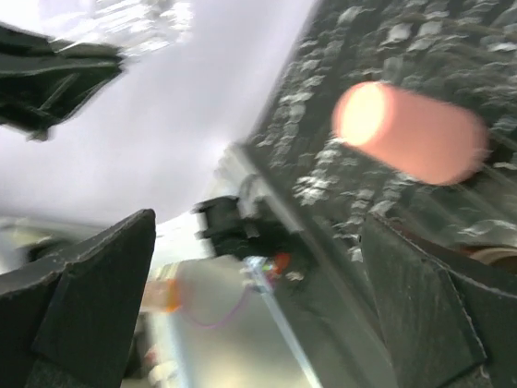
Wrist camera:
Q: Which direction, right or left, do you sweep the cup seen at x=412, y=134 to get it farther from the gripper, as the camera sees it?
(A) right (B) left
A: (A)
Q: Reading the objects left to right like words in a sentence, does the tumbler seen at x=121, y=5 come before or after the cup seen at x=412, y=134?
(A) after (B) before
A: (B)
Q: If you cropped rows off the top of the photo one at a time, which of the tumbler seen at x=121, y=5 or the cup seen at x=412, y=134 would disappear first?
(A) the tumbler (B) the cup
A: (A)
